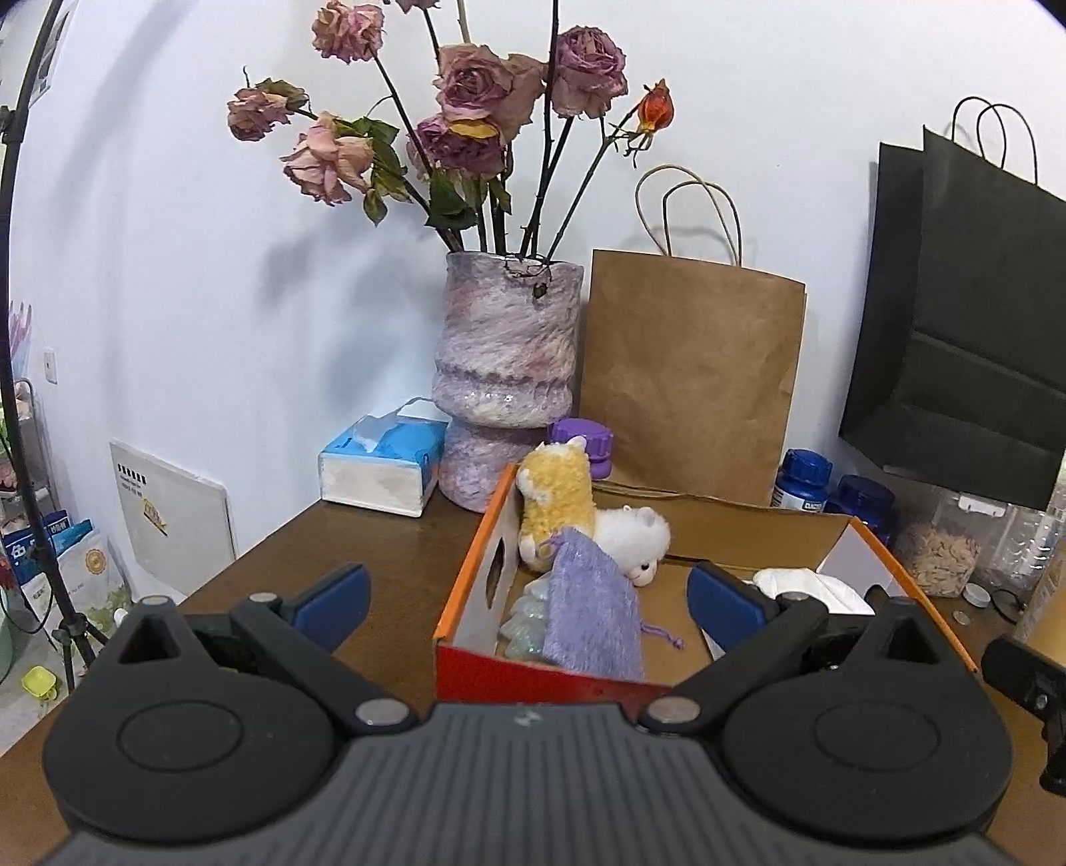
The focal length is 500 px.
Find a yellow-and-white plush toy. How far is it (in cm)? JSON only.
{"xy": [553, 482], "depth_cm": 35.8}
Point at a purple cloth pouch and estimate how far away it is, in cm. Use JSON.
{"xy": [593, 609], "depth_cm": 26.5}
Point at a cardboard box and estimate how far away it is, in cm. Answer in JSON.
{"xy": [745, 539], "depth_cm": 40.6}
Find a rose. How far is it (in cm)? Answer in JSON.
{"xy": [590, 64], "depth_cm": 25.4}
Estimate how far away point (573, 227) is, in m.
0.473
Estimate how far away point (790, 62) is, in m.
0.347
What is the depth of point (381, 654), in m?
0.282
